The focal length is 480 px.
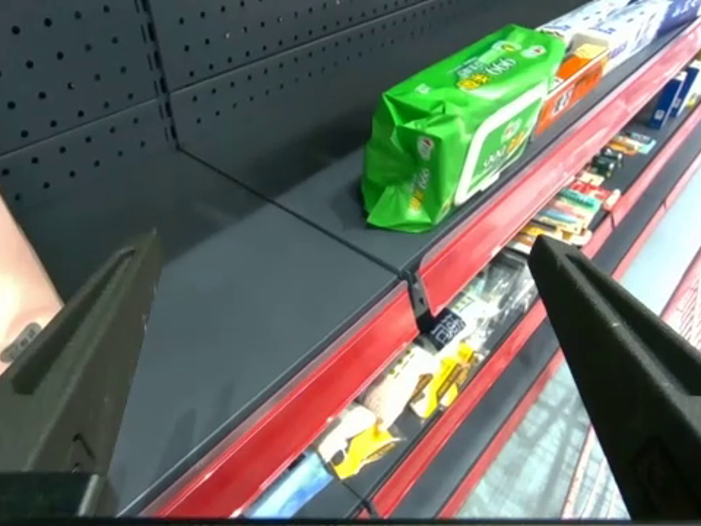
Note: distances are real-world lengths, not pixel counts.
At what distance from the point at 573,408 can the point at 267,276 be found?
121.5 centimetres

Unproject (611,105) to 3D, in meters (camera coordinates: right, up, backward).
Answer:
(0.308, 0.186, -0.593)

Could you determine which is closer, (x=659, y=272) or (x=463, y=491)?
(x=463, y=491)

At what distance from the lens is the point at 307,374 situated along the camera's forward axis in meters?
0.299

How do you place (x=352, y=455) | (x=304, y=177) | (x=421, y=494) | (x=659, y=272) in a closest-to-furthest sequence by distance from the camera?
1. (x=304, y=177)
2. (x=352, y=455)
3. (x=421, y=494)
4. (x=659, y=272)

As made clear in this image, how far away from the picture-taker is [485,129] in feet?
1.163

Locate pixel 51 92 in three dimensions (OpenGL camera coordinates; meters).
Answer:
(-0.259, 0.148, -0.394)

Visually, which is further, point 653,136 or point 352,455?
point 653,136

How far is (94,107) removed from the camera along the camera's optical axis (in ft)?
1.401

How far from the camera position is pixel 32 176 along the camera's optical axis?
0.408 m

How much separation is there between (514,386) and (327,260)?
3.214 ft

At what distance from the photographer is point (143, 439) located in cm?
26.0

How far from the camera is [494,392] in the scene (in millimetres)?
1185

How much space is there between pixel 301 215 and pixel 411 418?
17.47 inches

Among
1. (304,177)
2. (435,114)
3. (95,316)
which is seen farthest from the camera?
(304,177)

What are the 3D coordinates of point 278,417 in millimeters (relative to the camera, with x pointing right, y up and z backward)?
(-44, -93, -285)

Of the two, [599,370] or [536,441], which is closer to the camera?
[599,370]

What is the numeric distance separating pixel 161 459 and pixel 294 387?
8.6cm

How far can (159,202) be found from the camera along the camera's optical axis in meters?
0.429

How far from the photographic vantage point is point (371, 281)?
0.354 m

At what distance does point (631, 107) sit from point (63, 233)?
2.232ft

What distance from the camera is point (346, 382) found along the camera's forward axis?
0.325 meters

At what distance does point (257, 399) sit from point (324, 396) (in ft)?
0.163
